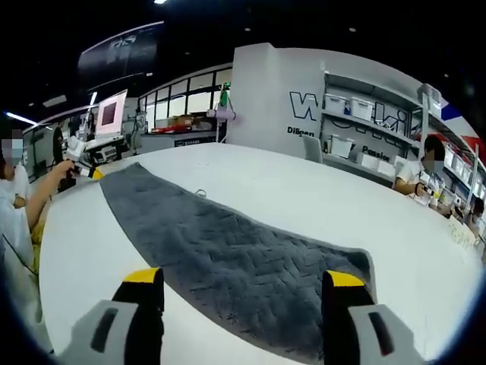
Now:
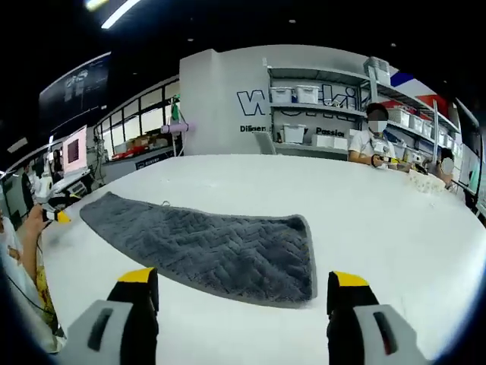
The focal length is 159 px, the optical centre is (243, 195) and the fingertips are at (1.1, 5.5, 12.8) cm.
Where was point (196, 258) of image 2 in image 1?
[235, 289]
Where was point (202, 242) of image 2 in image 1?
[246, 265]
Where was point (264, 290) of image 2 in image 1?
[319, 350]
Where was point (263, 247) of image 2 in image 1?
[321, 286]
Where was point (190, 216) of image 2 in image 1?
[231, 219]
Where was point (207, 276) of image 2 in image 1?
[247, 320]
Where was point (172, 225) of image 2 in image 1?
[206, 225]
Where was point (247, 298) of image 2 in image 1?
[296, 356]
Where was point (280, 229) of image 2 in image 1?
[341, 264]
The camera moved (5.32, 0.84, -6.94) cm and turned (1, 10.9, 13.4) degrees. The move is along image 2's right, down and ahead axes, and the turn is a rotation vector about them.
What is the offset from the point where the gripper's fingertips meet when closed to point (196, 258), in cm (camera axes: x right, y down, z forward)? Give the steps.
Match in image 1: (235, 289)
Lens distortion: too large to triangulate
Depth: about 20.0 cm
Right of the camera: about -6.5 cm
Down from the camera: about 8.6 cm
Offset = (right, down, depth) - fingertips = (-6.5, 8.6, 20.0) - (1.1, 5.5, 12.8) = (-7.6, 3.1, 7.2) cm
If I closed now, would that point be between the fingertips? no
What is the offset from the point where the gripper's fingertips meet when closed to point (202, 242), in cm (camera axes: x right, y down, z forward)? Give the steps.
Match in image 1: (246, 265)
Lens distortion: too large to triangulate
Depth: about 23.3 cm
Right of the camera: about -6.4 cm
Down from the camera: about 7.3 cm
Offset = (right, down, depth) - fingertips = (-6.4, 7.3, 23.3) - (1.1, 5.5, 12.8) = (-7.5, 1.8, 10.5) cm
If I closed now, would that point be between the fingertips? no
